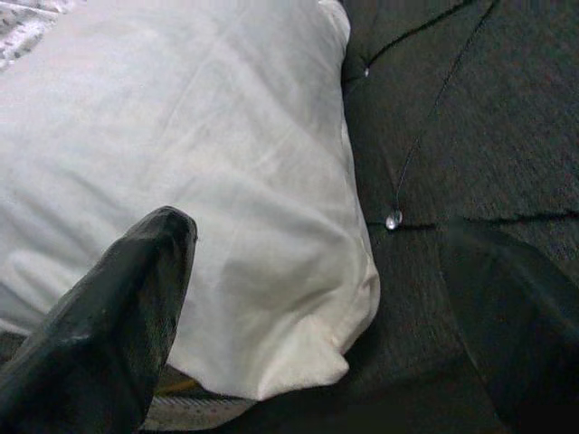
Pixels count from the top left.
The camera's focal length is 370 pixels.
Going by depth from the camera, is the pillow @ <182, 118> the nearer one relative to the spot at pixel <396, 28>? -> yes
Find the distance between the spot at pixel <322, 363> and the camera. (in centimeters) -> Roughly 22.9 centimeters.
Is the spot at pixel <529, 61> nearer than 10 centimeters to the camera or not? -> no
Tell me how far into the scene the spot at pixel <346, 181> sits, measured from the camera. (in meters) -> It's roughly 0.290 meters from the lens.
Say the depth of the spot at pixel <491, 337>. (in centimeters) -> Close to 7.7 centimeters.
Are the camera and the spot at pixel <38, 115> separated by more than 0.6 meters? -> no
